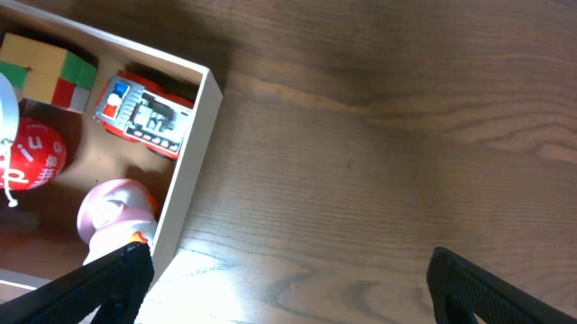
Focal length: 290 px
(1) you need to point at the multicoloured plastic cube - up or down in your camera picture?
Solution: Direction: up.
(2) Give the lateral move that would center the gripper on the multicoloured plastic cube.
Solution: 0.203 metres to the left, more or less.
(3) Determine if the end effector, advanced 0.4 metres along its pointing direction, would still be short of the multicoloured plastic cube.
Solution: nope
